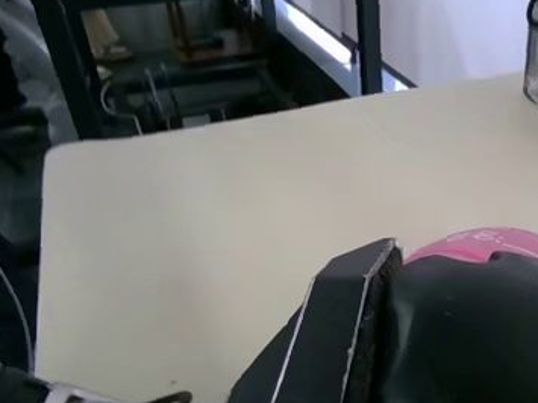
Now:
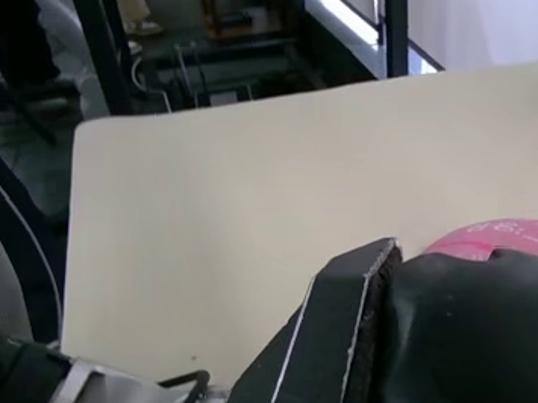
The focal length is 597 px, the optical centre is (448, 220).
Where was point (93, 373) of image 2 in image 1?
[71, 397]
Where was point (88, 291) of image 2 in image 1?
[62, 318]
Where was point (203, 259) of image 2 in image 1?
[181, 281]
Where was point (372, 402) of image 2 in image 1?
on the gripper
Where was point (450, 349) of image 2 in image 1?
on the gripper
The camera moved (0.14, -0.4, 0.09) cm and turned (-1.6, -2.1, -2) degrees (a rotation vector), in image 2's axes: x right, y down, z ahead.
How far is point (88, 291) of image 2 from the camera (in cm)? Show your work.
Match in image 1: (62, 318)
Lens distortion: small
Corrected for the turn = (62, 318) rotated by (1.6, 2.1, 2) degrees = (91, 286)
Disparity in y = 286 − 291 = -5 px, too small to triangulate
Estimated depth ≈ 50.1 cm
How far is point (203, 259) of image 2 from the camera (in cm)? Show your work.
Match in image 1: (181, 281)
Lens distortion: small
Corrected for the turn = (181, 281) rotated by (1.6, 2.1, 2) degrees = (206, 255)
Disparity in y = 255 − 259 = -4 px, too small to triangulate
Estimated depth ≈ 54.3 cm
